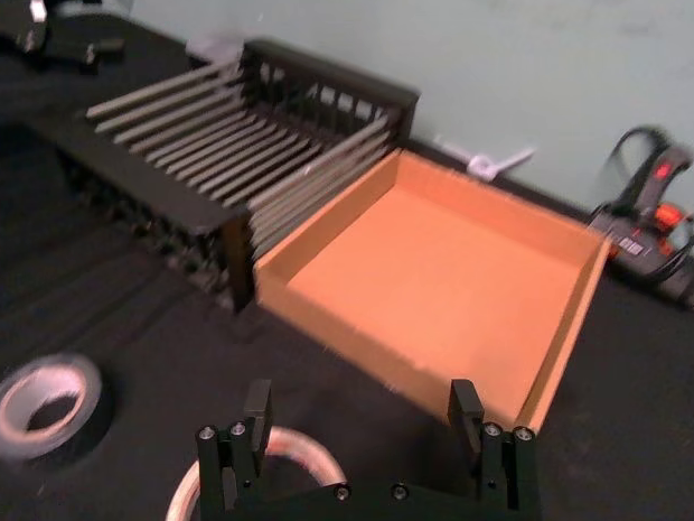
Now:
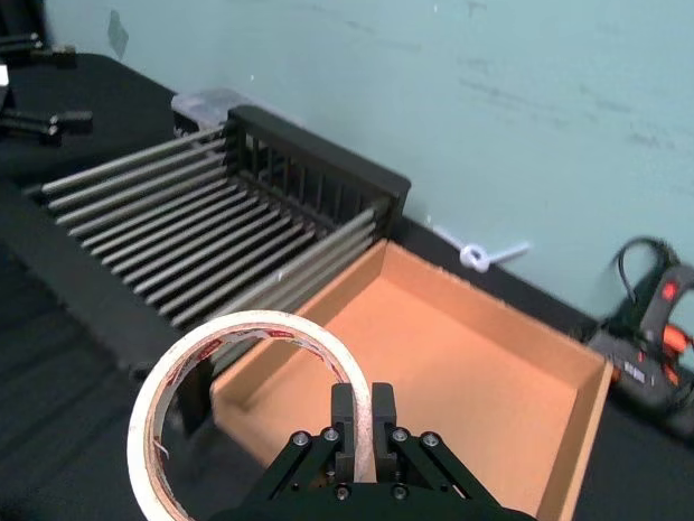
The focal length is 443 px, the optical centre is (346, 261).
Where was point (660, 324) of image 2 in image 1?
[654, 202]
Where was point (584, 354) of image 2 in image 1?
[585, 235]
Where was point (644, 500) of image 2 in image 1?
[636, 348]
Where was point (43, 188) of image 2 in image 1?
[87, 114]
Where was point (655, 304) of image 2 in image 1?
[649, 184]
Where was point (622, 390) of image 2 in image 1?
[618, 263]
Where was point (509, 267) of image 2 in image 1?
[515, 173]
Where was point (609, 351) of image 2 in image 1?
[607, 230]
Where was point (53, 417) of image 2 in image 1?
[121, 302]
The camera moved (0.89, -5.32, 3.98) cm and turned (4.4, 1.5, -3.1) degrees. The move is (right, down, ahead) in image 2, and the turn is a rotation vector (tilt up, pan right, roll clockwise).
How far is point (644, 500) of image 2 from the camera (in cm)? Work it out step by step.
Match in image 1: (636, 348)
Lens distortion: small
Corrected for the turn = (636, 348) rotated by (-4.4, -1.5, 3.1) degrees = (619, 398)
Disparity in y = 398 - 500 = -102 px
Pixels from centre = 398 - 261 = 137 px
Depth = (focal length · move down - pixels from centre · move ahead) / disparity = (443 · (-5.32) - 137 · 3.98) / (-102) = (-2356.76 - 545.26) / (-102) = -2902.02 / (-102) = 28.5 cm
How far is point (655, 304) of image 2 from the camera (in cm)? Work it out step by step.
Match in image 1: (649, 184)
Lens distortion: small
Corrected for the turn = (649, 184) rotated by (-4.4, -1.5, 3.1) degrees = (632, 235)
Disparity in y = 235 - 304 = -69 px
Pixels from centre = 235 - 261 = -26 px
Depth = (focal length · move down - pixels from centre · move ahead) / disparity = (443 · (-5.32) - (-26) · 3.98) / (-69) = (-2356.76 - (-103.48)) / (-69) = -2253.28 / (-69) = 32.7 cm
